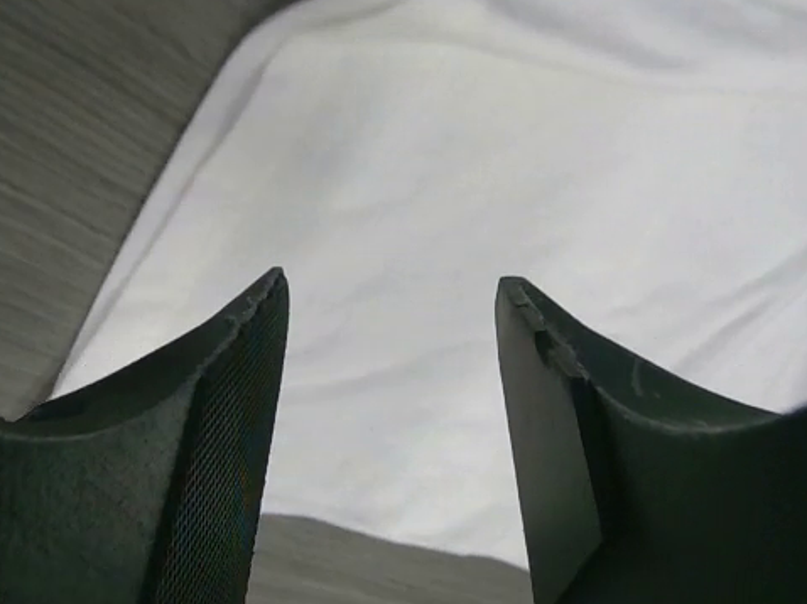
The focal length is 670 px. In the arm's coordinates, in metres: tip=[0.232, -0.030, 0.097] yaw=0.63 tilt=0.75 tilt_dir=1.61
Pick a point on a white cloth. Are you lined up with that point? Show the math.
White cloth: pixel (640, 81)
Where the gripper would land, going straight down: (281, 201)
Gap right in the image ≈ 0.157 m
Gap up in the image ≈ 0.034 m
Image right, in the arm's axes = (cos(yaw), sin(yaw)) = (cos(0.63), sin(0.63)) = (0.808, 0.589)
Image up, in the arm's axes = (-sin(yaw), cos(yaw)) = (-0.589, 0.808)
Move = gap right × image right + gap up × image up = 0.157 × (0.808, 0.589) + 0.034 × (-0.589, 0.808) = (0.107, 0.120) m
Target = tip + move = (0.232, -0.030) + (0.107, 0.120) = (0.339, 0.090) m
Distance to move = √(0.107² + 0.120²) = 0.161 m
Lined up (within 0.02 m)? 0.161 ≥ 0.02, so no
